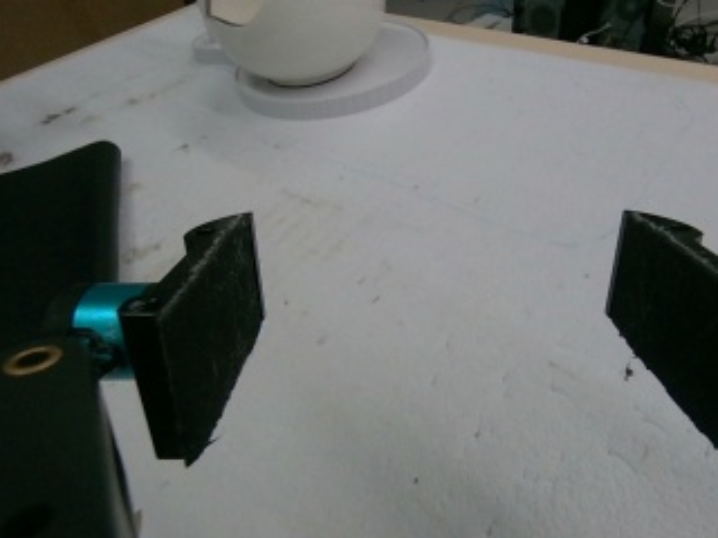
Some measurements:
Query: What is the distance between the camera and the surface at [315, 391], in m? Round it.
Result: About 0.20 meters.
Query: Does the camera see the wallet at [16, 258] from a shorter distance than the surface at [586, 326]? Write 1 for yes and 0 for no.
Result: 0
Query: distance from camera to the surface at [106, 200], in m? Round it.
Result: About 0.31 meters.
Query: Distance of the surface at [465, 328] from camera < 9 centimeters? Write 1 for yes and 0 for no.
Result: 0
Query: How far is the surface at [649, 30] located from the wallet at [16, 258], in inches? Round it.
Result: About 68 inches.
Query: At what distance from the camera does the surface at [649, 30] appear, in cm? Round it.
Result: About 142 centimeters.
